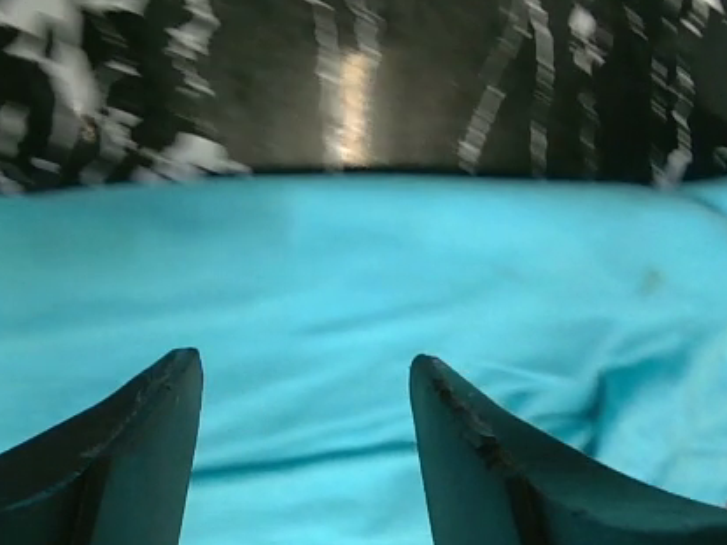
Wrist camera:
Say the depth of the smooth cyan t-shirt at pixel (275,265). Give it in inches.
Measured from the camera, the smooth cyan t-shirt at pixel (275,265) is 7.9in away.
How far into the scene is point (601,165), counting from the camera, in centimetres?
The z-distance from the camera to point (601,165) is 25.5cm.
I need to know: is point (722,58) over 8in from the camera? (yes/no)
Yes.
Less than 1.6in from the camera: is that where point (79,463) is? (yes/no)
No.
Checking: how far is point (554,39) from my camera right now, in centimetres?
Point (554,39) sits 22.3cm from the camera.
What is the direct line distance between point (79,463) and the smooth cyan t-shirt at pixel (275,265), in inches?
The real-world distance between point (79,463) and the smooth cyan t-shirt at pixel (275,265) is approximately 4.8in.
